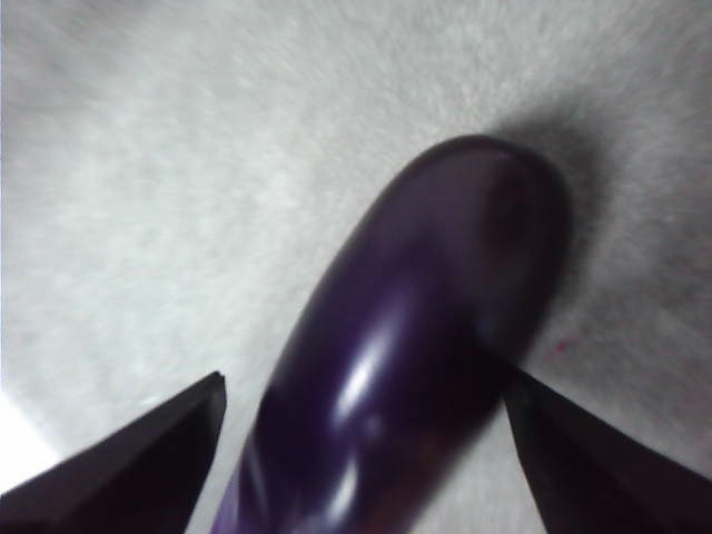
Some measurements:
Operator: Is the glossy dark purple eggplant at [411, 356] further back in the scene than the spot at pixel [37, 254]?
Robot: no
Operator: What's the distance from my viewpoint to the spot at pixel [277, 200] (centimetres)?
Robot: Estimated at 14.7cm.
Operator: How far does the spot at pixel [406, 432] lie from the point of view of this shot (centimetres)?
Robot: The spot at pixel [406, 432] sits about 9.8cm away.
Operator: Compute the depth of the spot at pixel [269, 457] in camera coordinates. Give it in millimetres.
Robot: It's roughly 106mm from the lens.
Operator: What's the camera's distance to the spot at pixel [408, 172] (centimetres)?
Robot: Approximately 11.0cm.
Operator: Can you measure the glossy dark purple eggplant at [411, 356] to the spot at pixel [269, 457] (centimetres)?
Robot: Around 3.8cm.
